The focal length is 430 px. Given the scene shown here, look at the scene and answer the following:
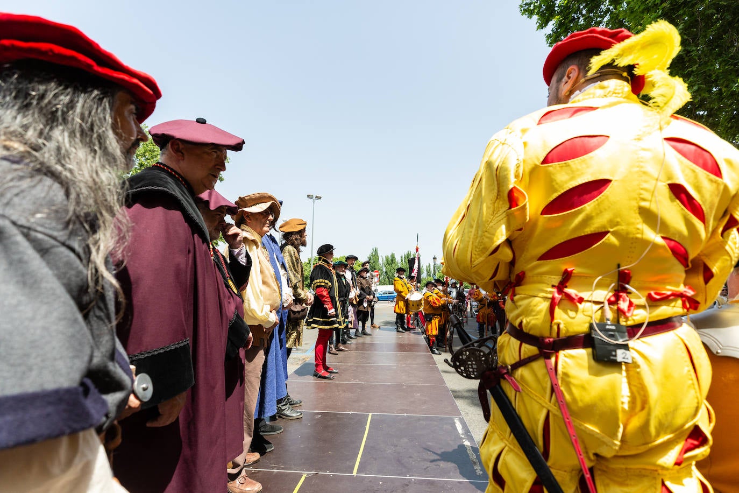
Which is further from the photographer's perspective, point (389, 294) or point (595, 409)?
point (389, 294)

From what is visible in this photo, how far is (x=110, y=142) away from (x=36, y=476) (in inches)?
28.0

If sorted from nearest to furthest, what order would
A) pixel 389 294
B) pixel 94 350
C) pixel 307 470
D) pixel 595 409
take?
1. pixel 94 350
2. pixel 595 409
3. pixel 307 470
4. pixel 389 294

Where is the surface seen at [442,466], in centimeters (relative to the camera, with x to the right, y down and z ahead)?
(57, 171, 332)

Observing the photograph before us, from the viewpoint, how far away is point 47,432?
2.31 feet

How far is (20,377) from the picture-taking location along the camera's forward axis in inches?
27.0

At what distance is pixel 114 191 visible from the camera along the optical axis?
3.29 feet

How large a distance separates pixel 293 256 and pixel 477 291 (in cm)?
745

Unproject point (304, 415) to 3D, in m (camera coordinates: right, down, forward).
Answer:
(-0.70, 1.82, 4.58)

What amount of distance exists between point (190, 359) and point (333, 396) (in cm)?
408

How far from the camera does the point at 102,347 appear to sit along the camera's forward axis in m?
0.89

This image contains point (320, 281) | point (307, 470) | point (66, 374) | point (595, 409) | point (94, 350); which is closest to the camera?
point (66, 374)

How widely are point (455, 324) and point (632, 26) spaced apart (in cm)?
784

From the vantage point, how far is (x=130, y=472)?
1506 millimetres

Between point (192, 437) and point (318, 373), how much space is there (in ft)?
15.8

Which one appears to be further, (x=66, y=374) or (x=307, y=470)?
(x=307, y=470)

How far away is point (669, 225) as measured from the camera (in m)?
1.39

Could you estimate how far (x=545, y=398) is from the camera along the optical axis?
4.66 feet

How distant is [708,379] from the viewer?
145 cm

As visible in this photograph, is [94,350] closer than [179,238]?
Yes

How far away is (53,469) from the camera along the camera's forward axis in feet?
2.55

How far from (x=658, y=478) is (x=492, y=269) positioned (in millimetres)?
843

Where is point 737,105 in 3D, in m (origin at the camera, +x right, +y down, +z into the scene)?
(6.12, -2.34, 7.07)
